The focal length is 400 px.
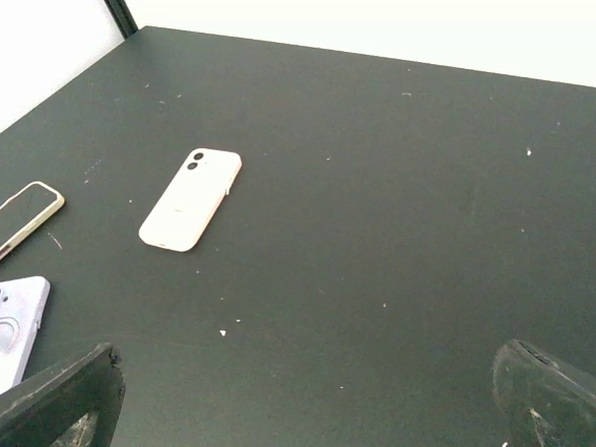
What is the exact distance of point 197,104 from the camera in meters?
0.626

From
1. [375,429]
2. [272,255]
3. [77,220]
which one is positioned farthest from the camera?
[77,220]

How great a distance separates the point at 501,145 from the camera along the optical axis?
45.5cm

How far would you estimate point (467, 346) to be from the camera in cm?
32.8

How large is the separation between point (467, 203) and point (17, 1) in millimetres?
829

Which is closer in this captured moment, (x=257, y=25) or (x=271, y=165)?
(x=271, y=165)

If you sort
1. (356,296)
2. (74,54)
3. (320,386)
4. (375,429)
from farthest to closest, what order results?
(74,54) → (356,296) → (320,386) → (375,429)

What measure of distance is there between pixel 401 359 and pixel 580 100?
39.5 cm

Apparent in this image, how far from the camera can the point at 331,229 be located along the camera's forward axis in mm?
429

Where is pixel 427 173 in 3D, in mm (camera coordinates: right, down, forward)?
(147, -57, 451)

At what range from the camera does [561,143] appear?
0.441 meters

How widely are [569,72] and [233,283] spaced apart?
0.484 metres

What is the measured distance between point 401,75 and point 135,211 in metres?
0.414

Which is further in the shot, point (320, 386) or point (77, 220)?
point (77, 220)

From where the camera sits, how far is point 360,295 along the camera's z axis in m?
0.375

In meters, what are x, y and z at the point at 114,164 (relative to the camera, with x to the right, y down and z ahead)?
(-0.266, -0.086, 0.571)

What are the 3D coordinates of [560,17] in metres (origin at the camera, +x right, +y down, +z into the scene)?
(0.304, -0.238, 0.456)

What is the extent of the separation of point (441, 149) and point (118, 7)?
0.761 m

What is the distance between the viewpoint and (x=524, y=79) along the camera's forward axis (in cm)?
51.9

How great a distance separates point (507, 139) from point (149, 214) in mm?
432

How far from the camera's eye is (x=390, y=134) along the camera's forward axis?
50.1cm

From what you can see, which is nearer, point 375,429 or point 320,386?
point 375,429

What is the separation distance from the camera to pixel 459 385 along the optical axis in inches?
12.24
